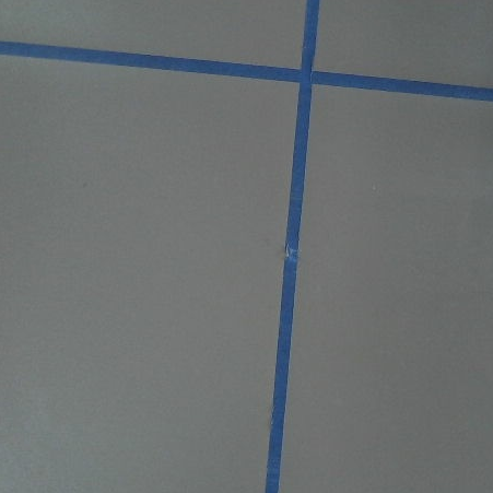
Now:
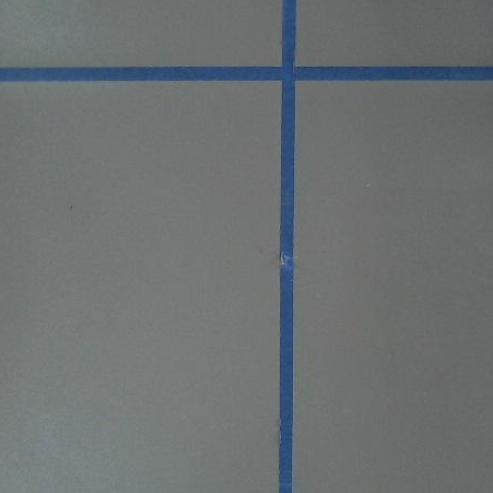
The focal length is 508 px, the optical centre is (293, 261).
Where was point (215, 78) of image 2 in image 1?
[237, 74]
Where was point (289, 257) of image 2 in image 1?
[293, 250]
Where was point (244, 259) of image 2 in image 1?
[250, 248]
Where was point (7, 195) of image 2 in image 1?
[21, 167]
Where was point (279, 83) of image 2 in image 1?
[296, 85]
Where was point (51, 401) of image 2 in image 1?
[47, 374]
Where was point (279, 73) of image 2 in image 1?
[297, 76]
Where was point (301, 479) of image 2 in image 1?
[288, 465]
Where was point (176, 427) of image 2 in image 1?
[170, 408]
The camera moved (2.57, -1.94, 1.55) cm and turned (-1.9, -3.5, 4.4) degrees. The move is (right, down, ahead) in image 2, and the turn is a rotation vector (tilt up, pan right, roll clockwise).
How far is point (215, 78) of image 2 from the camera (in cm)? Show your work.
Same point in image 1: (237, 74)
Lens distortion: small
Corrected for the turn = (237, 74) rotated by (1.9, 3.5, -4.4) degrees = (253, 59)
Disparity in x = 253 - 215 = 38 px
Pixels from centre = 253 - 293 = -40 px
Depth = (focal length × move right - pixels from centre × move ahead) / disparity = (508 × 2.57 - (-40) × 1.55) / 38 = (1305.56 - (-62)) / 38 = 1367.56 / 38 = 36.0 cm
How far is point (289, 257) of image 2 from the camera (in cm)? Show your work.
Same point in image 1: (293, 250)
Lens distortion: small
Corrected for the turn = (293, 250) rotated by (1.9, 3.5, -4.4) degrees = (323, 232)
Disparity in x = 323 - 289 = 34 px
Pixels from centre = 323 - 293 = 30 px
Depth = (focal length × move right - pixels from centre × move ahead) / disparity = (508 × 2.57 - 30 × 1.55) / 34 = (1305.56 - 46.5) / 34 = 1259.06 / 34 = 37.0 cm
